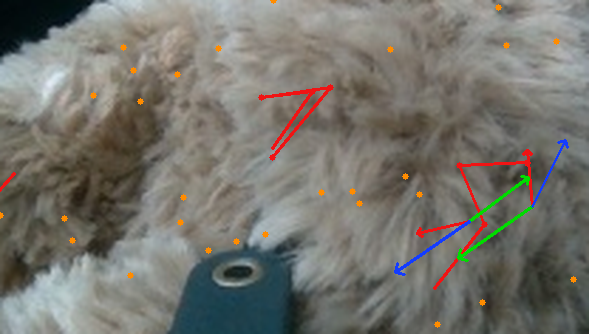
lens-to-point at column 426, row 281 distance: 2.6 in
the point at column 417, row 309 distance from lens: 2.6 in
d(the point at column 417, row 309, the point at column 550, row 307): 0.6 in
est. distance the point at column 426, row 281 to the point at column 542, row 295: 0.5 in
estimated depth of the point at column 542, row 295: 2.6 in
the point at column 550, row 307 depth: 2.6 in
